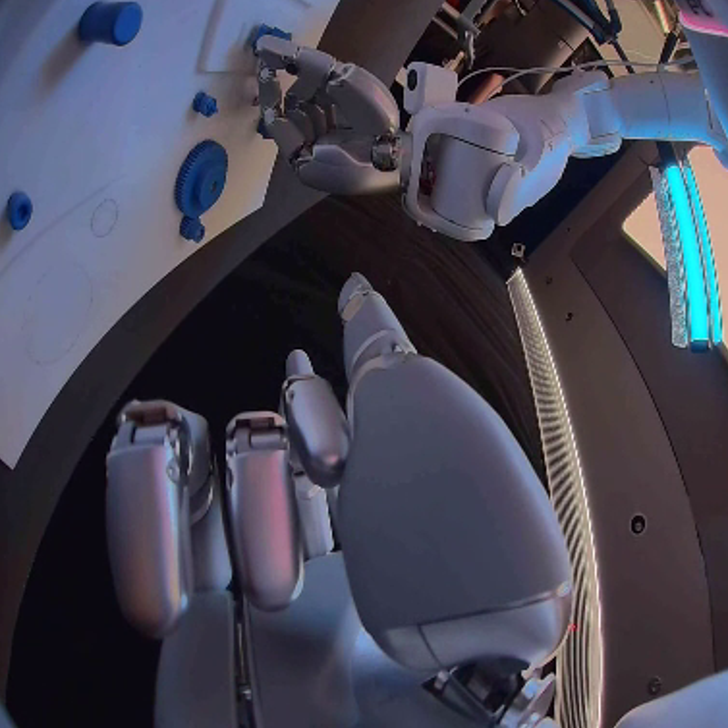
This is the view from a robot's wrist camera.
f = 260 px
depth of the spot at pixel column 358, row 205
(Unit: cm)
146.8 centimeters
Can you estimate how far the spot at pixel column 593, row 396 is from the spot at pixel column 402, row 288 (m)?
1.315 meters
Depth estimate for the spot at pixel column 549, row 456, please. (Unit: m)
1.337 meters
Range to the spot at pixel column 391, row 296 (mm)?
1174 millimeters
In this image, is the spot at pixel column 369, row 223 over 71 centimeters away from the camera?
yes
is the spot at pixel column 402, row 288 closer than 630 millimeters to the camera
no
